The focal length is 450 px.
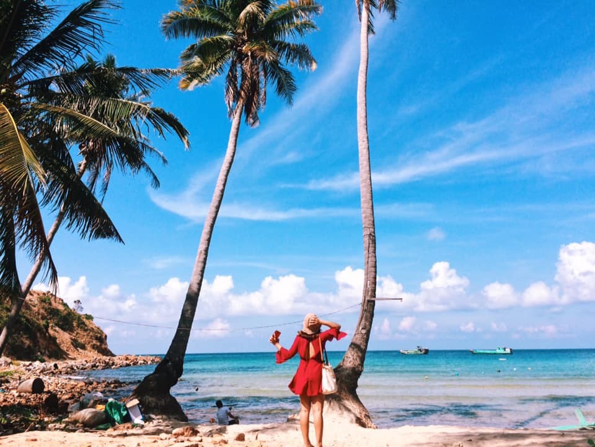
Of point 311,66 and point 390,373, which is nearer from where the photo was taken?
point 311,66

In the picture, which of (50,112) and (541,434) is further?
(50,112)

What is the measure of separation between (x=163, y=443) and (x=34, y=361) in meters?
35.7

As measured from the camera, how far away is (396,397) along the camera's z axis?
20.3 metres

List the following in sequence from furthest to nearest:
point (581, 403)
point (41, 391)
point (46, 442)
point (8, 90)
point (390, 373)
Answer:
point (390, 373)
point (581, 403)
point (41, 391)
point (8, 90)
point (46, 442)

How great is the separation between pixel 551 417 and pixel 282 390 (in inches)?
514

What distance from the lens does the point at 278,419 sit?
531 inches

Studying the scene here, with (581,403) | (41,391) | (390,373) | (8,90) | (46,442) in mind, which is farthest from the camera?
(390,373)

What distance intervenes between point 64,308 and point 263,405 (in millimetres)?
45977

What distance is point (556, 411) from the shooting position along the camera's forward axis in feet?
50.6

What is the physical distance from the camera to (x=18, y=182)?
23.4 ft

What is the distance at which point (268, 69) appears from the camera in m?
17.3

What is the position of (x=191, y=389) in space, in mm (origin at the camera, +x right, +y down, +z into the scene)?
(-6078, 9481, 25547)

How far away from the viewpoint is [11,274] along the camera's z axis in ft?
32.7

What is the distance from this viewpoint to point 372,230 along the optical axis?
39.8 feet

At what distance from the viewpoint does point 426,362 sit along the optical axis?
69.5 m

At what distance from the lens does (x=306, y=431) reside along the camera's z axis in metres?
6.35

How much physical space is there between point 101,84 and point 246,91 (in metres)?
5.92

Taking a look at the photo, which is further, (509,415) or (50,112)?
(509,415)

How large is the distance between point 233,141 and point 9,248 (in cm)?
764

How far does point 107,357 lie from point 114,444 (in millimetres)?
54899

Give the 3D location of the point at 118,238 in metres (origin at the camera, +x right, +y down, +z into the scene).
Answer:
(-4.63, 0.39, 11.52)

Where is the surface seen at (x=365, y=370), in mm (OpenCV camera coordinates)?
(7191, 15456, 46906)
